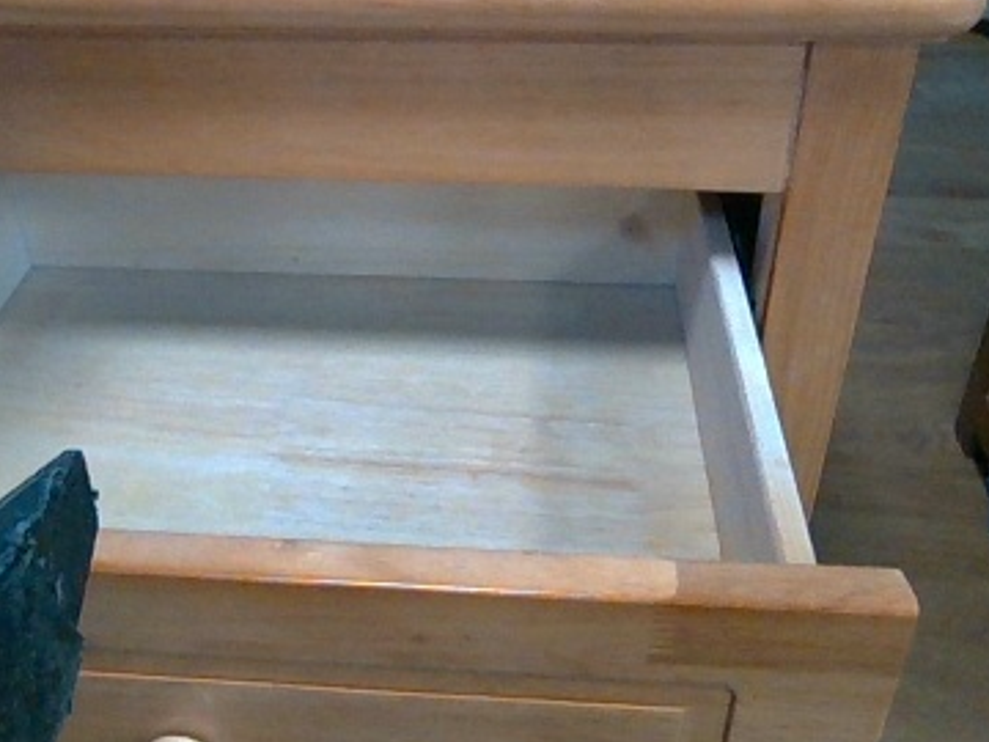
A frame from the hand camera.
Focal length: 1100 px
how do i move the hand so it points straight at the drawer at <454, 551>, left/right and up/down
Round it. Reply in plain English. I'd say 0 in left and 5 in down.
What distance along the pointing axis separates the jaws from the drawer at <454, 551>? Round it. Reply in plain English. 5 in or so.
